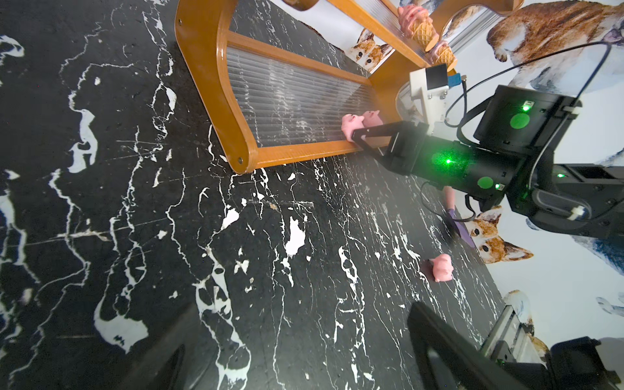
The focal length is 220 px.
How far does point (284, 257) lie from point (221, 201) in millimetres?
80

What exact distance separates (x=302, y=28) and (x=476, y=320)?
69.2cm

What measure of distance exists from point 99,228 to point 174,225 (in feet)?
0.142

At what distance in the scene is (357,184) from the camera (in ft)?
1.196

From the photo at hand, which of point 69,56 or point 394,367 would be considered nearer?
point 69,56

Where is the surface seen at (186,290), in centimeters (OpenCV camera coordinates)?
(-8.6, 6.8, 15.8)

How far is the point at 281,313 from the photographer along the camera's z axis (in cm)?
19.5

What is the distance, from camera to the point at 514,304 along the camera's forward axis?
0.597 m

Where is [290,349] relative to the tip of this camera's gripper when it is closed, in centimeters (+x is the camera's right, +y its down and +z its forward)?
(-1.3, 7.7, 9.1)

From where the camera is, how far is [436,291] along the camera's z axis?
15.09 inches

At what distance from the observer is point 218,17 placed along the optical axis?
0.190m

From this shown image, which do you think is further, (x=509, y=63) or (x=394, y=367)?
(x=509, y=63)

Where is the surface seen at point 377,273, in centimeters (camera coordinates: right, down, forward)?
(10.1, 10.8, 30.3)

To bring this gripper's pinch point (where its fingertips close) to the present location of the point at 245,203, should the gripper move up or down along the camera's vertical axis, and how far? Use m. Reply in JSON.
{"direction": "up", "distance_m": 0.038}

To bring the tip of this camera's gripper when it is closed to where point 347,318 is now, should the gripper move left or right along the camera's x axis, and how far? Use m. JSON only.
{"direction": "right", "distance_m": 0.047}

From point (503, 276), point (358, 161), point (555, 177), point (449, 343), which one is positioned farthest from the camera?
point (503, 276)

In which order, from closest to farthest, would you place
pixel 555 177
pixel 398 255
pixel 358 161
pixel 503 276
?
pixel 555 177 → pixel 398 255 → pixel 358 161 → pixel 503 276

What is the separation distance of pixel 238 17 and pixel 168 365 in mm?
427

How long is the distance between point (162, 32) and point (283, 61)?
0.182 m

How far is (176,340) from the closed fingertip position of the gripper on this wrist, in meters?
0.049

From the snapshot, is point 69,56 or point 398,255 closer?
point 69,56

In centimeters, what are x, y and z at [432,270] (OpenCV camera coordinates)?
(23.7, 13.9, 40.6)

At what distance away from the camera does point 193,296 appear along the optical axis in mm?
159

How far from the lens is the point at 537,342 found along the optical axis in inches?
22.10

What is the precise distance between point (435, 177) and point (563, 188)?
0.387 feet

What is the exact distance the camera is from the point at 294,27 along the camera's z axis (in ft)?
1.559

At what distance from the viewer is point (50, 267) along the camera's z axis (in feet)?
0.403
